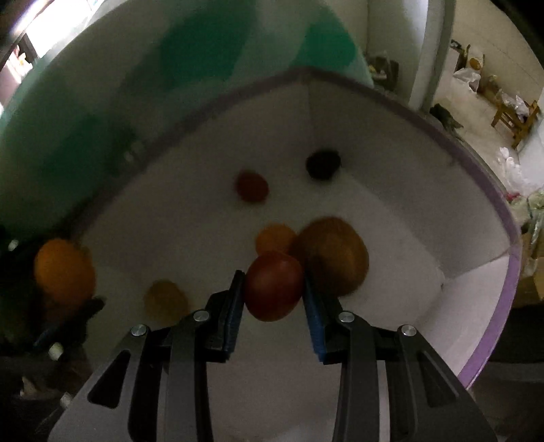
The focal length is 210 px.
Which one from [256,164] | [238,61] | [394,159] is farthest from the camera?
[256,164]

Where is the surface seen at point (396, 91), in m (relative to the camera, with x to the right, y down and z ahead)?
(0.625, -0.675, 0.766)

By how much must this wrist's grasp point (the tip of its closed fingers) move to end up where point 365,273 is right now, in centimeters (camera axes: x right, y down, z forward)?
(7.6, 0.5, 3.1)

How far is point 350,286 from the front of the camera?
151mm

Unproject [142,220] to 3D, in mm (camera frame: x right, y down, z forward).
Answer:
(-139, -4, 188)

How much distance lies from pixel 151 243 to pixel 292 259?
18.2 cm

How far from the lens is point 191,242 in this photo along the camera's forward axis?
236 mm

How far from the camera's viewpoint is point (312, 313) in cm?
9.5

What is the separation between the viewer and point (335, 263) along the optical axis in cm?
14.7

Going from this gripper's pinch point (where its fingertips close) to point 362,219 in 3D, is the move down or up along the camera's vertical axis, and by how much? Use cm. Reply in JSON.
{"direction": "up", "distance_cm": 4.1}

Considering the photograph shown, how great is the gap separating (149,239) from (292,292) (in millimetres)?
184

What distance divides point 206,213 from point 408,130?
232 mm

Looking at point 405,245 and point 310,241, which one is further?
point 405,245

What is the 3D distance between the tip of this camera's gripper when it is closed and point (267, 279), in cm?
2.0

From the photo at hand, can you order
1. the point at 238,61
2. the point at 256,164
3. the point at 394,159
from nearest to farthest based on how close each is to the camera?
1. the point at 238,61
2. the point at 394,159
3. the point at 256,164

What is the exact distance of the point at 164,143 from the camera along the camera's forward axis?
0.154m

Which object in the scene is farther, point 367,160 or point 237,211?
point 237,211

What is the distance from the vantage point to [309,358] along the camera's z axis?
168 millimetres

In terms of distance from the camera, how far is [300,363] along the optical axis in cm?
16.7

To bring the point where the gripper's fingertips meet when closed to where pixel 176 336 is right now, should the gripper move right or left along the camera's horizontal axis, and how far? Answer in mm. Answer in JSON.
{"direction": "left", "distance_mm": 40}

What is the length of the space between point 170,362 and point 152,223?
0.592 feet

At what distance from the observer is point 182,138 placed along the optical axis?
0.161 meters

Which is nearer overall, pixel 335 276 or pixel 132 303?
pixel 335 276

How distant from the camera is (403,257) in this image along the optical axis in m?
0.192

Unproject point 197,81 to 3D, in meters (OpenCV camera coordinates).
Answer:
(-0.058, -0.109, 0.123)

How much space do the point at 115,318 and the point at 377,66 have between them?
1198mm
